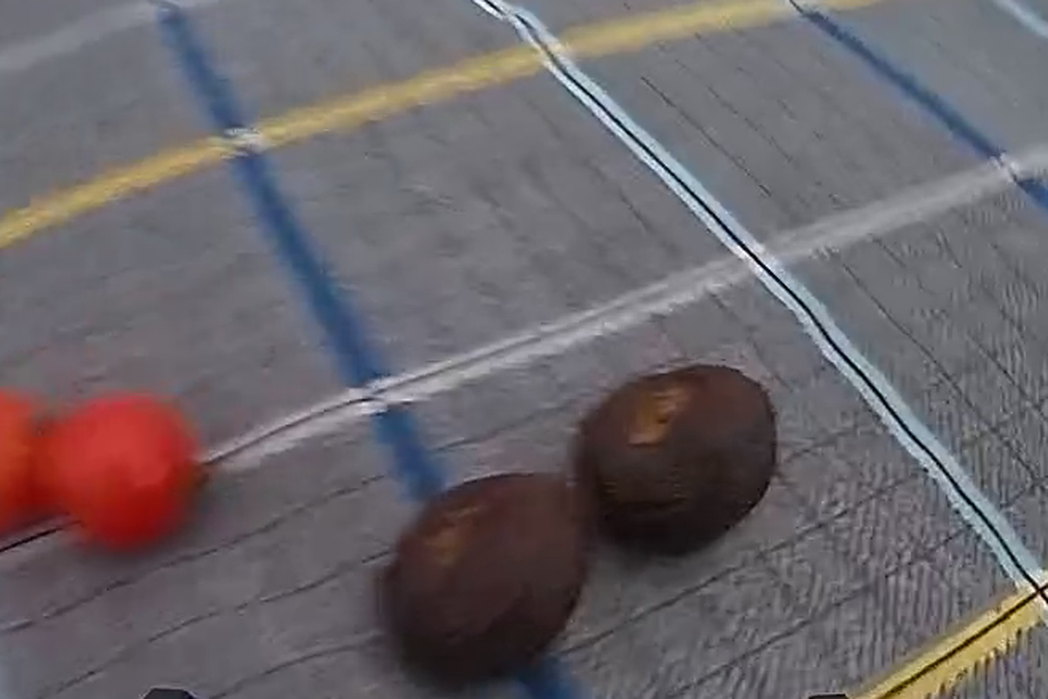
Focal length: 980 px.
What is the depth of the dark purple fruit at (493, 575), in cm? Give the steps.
Real span ≈ 3.8 cm
Edges: (383, 608), (586, 548)
Apparent span = √((586 − 383)² + (608 − 548)²) = 212 px
Distance = focal length × real span ÷ apparent span = 980 × 3.8 ÷ 212 = 17.6 cm
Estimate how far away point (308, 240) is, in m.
0.252
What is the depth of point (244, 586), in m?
0.193
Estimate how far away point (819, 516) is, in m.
0.201
